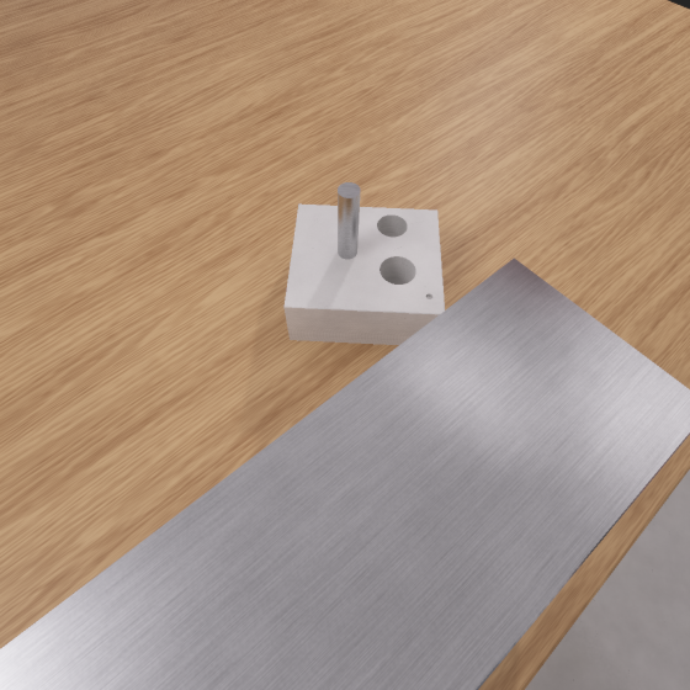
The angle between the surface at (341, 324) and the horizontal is 90 deg.
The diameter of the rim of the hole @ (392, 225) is 22 mm.
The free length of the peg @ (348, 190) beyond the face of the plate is 54 mm.
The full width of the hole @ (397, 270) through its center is 25 mm.
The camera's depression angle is 60 deg.
